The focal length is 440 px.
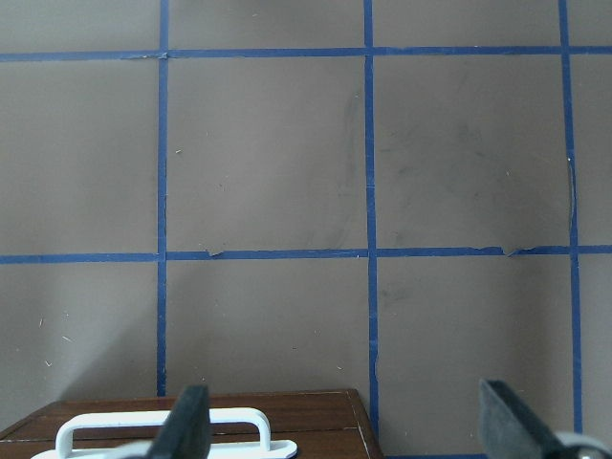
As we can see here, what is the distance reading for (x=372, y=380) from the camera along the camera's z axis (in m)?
0.51

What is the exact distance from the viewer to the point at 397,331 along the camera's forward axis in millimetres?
509

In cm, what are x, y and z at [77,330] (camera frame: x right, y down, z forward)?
(-26.2, 11.3, 50.6)

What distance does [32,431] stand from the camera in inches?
16.15

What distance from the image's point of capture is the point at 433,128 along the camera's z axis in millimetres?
517

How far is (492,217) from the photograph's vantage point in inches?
20.24

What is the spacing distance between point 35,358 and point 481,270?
1.708 feet

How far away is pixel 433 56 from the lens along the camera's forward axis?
1.703 feet

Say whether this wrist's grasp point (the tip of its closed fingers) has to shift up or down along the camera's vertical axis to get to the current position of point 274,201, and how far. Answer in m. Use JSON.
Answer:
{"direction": "up", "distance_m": 0.093}

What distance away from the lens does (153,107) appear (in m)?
0.52

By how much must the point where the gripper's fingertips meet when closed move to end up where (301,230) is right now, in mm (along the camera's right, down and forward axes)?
(-19, -58, 352)

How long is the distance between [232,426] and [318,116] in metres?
0.34

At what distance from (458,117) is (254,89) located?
9.42 inches

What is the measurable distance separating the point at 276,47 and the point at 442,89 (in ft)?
0.65

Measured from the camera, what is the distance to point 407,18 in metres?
0.52

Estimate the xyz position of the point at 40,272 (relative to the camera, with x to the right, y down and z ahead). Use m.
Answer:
(-0.306, 0.047, 0.508)

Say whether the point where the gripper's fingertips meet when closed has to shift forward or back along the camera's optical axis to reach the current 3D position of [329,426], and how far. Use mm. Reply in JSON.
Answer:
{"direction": "forward", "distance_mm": 238}

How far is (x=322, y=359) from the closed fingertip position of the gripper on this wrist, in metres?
0.36

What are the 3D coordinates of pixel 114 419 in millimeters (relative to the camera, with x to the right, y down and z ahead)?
(-149, 145, 342)

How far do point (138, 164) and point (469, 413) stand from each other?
1.562 feet

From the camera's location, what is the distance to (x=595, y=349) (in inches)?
20.09

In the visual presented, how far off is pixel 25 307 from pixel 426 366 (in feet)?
1.52
